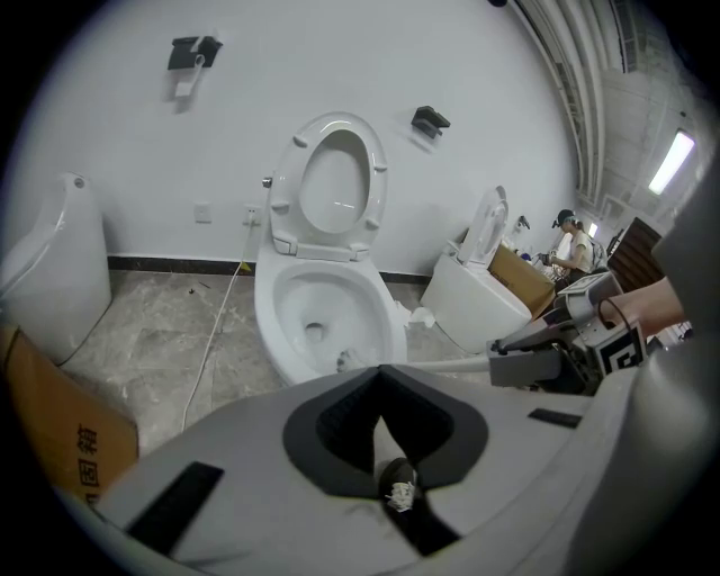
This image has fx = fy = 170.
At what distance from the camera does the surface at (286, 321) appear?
45.3 centimeters
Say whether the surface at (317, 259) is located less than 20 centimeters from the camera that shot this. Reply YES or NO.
NO
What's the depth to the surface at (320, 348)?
52.7 centimeters
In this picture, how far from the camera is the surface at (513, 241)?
168.7 centimeters
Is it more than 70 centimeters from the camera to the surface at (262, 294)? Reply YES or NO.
NO
